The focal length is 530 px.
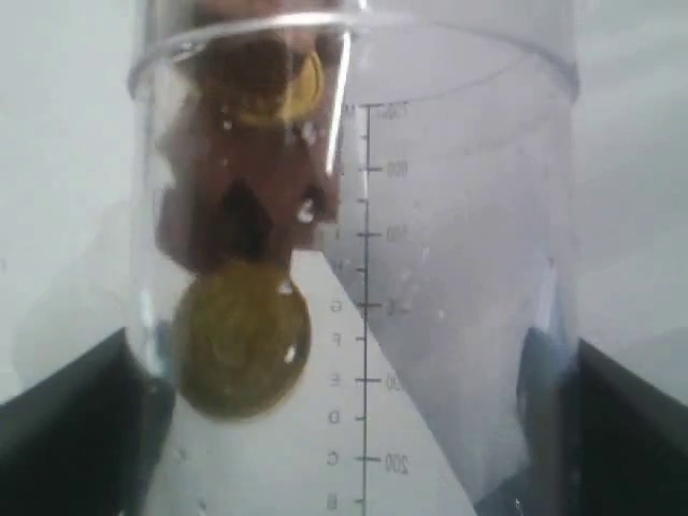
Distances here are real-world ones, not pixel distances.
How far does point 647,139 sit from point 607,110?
5.1 cm

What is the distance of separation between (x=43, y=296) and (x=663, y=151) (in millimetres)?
597

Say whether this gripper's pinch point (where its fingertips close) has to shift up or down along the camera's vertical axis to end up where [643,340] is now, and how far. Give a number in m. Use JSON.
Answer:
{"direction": "down", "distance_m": 0.087}

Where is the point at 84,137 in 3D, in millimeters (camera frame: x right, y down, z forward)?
(-244, -93, 505)

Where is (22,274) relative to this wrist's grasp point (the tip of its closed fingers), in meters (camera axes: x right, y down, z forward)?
(-0.240, -0.004, 0.278)

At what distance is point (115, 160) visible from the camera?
1.698ft

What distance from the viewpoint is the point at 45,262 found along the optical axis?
16.38 inches

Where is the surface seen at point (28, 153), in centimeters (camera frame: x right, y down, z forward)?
(-26.7, -7.0, 45.4)

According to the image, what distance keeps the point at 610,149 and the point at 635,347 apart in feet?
0.76

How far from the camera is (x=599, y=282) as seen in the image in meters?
0.61

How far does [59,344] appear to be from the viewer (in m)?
0.39

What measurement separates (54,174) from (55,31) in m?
0.18

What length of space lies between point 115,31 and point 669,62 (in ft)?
1.95

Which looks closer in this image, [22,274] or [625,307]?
[22,274]

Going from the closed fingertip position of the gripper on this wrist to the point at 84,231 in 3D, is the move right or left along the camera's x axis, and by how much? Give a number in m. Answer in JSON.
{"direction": "left", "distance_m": 0.221}

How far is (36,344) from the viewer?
0.38 m

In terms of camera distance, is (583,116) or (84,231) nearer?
(84,231)

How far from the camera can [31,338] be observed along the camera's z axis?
0.38m

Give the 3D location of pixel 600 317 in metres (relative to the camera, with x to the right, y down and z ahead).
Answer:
(0.300, 0.096, 0.621)

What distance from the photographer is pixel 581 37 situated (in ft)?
1.82

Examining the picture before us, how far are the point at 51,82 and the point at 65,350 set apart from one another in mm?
270

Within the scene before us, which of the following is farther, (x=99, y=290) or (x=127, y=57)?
(x=127, y=57)

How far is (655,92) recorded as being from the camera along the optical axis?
1.795 ft

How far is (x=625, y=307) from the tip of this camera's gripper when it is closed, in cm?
59.0

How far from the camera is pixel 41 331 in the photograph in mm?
387
